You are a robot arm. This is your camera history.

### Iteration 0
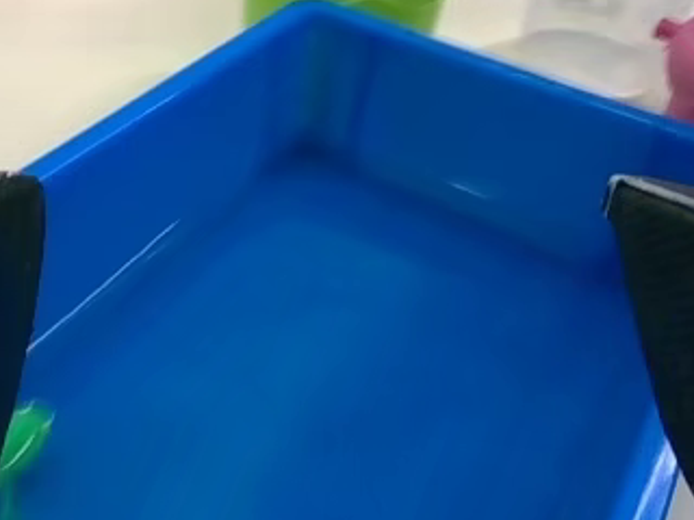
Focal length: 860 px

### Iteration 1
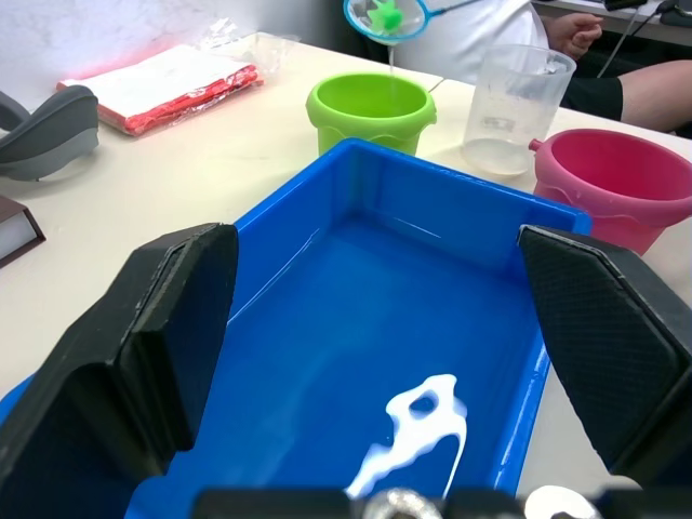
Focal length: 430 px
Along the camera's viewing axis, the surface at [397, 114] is 39.0 cm out.
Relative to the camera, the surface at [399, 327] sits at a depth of 27.7 cm.
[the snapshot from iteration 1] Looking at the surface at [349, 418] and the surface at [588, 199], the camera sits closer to the surface at [349, 418].
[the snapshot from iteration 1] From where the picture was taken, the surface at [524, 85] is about 38.3 cm away.
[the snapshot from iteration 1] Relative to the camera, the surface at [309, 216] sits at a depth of 31.0 cm.
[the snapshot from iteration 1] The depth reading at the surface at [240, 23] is 72.0 cm.
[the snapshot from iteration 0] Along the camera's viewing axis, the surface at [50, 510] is 21.7 cm out.
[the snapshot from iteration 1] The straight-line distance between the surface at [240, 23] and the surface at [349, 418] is 71.6 cm.
